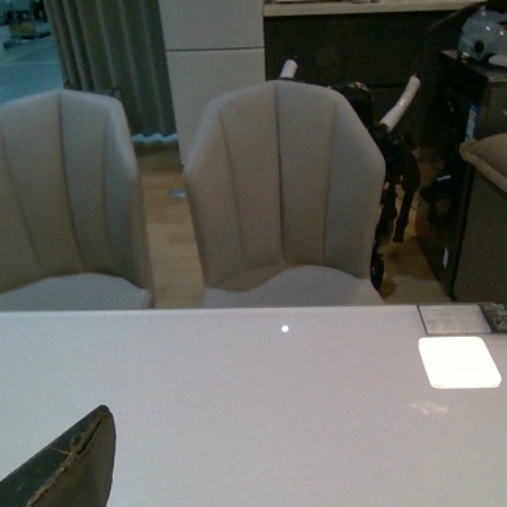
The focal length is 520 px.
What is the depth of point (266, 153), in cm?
111.2
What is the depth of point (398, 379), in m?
0.661
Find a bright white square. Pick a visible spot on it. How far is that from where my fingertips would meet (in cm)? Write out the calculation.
Where the fingertips would meet: at (326, 428), depth: about 10.0 cm
Bright white square: at (456, 360), depth: about 69.0 cm
Ahead = object depth - fingertip depth = 69.0 - 10.0 = 59.0 cm
Right of the fingertips: about 21.8 cm
Down from the fingertips: about 4.3 cm
Straight-line distance = sqrt(ahead^2 + right^2 + down^2) = sqrt(59.0^2 + 21.8^2 + 4.3^2) = 63.0 cm
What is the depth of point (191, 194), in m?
1.088
